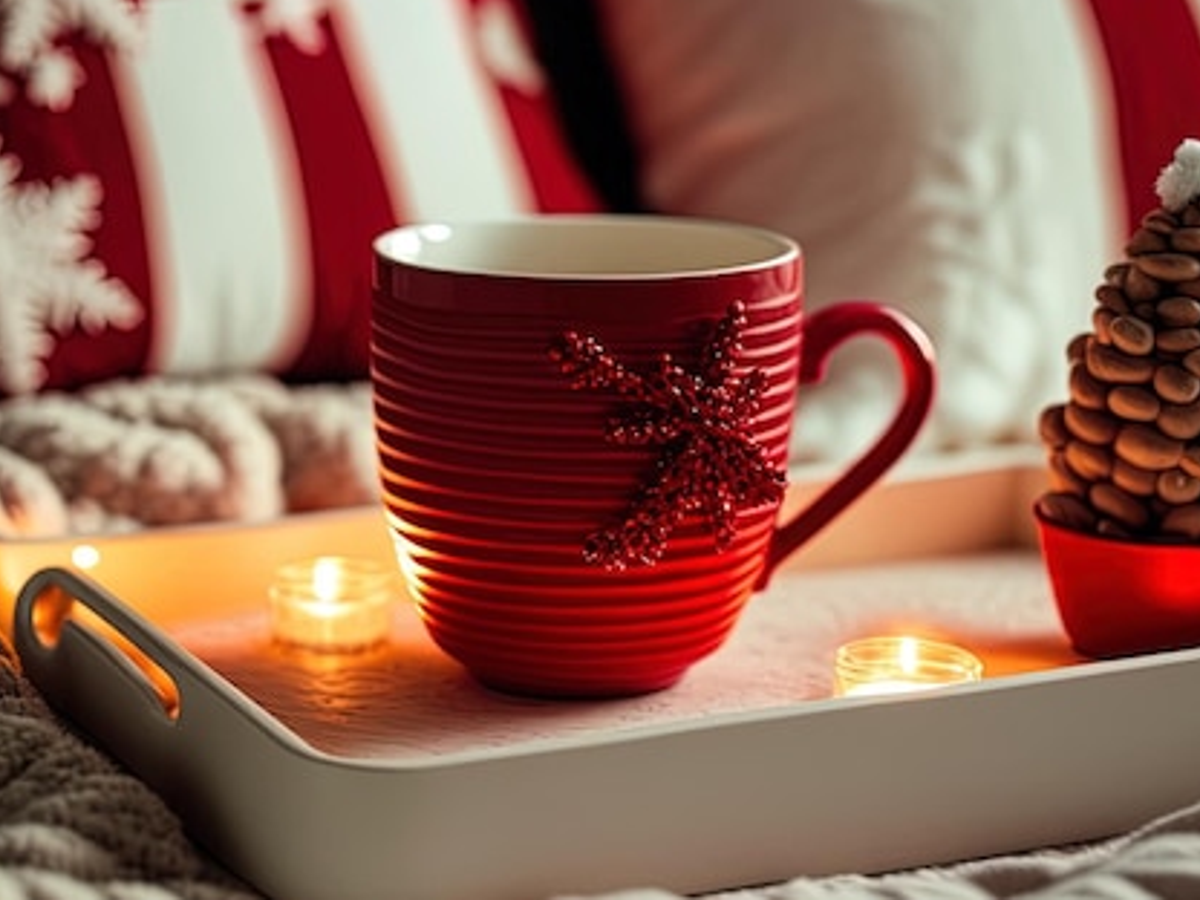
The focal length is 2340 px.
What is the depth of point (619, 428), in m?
0.744
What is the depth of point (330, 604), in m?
0.838
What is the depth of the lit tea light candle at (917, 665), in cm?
81.0
